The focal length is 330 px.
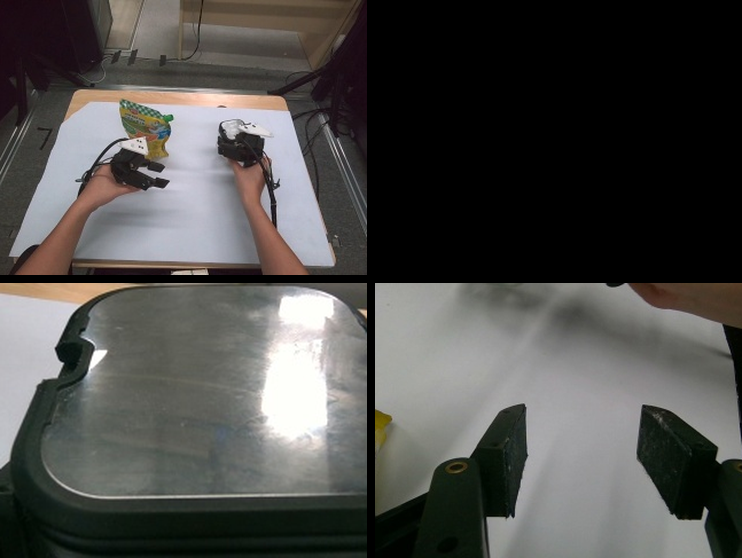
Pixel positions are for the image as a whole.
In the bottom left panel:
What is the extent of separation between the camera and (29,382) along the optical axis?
0.788 ft

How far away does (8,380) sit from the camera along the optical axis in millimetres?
243

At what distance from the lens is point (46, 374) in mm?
247

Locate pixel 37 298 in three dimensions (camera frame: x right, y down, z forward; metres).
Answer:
(-0.141, -0.117, 0.322)

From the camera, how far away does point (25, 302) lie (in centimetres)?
31.7

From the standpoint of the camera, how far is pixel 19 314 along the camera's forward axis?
0.990 feet

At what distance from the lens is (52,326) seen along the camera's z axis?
288 millimetres

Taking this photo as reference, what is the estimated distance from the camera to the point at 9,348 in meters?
0.269

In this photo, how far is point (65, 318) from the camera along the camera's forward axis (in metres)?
0.295

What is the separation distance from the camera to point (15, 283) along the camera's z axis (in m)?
0.377
